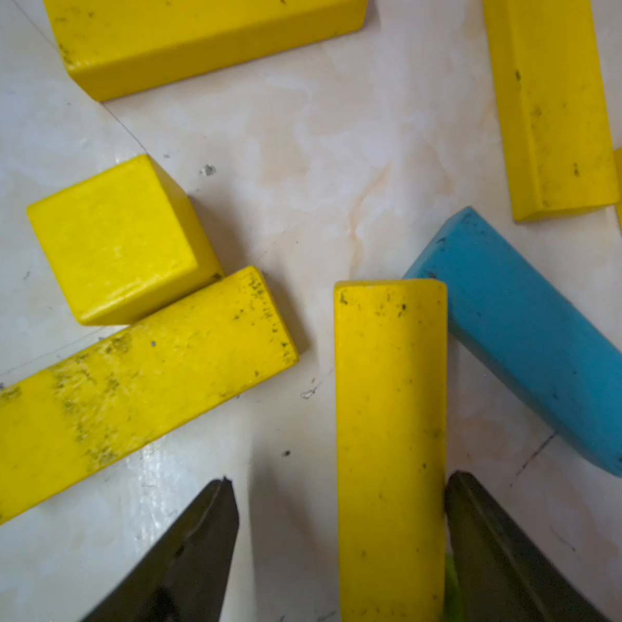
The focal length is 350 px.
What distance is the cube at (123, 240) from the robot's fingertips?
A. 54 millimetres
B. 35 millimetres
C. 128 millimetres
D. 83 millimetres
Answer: D
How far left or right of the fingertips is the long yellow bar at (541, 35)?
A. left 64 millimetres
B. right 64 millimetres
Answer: B
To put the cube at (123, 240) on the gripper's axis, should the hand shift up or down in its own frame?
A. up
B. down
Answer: A
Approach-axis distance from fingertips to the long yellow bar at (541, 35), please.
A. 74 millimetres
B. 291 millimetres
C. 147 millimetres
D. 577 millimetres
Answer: A
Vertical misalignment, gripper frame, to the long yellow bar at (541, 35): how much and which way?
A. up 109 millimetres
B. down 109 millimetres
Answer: A
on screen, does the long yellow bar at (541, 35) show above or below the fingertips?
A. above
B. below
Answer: A
